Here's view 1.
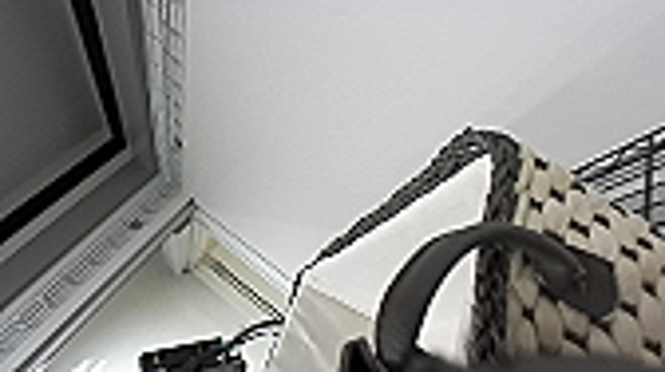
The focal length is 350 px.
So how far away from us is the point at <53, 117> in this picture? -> Around 127.7 cm
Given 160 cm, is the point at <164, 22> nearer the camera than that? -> Yes
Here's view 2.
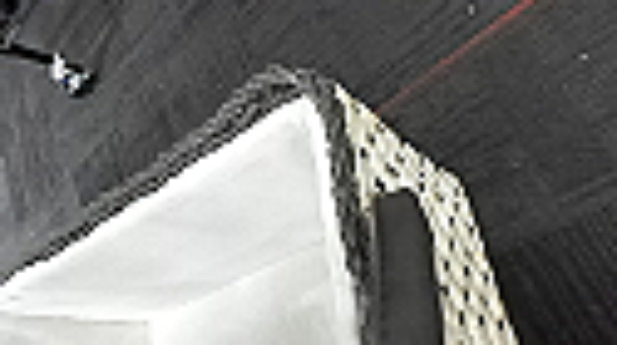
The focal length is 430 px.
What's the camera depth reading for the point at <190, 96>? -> Around 86.1 cm
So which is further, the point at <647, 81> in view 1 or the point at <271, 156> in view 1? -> The point at <271, 156> in view 1
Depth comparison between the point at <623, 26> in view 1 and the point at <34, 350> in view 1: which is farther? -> The point at <34, 350> in view 1
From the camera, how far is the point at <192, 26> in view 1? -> Around 79.3 cm
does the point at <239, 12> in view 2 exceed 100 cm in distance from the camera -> No
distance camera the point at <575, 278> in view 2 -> Around 44.1 cm
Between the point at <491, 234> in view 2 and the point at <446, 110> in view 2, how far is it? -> Around 16.5 cm
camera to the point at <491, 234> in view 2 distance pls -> Around 49.9 cm
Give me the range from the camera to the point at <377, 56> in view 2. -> Around 61.9 cm
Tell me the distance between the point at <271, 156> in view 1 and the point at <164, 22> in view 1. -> Around 41.6 cm
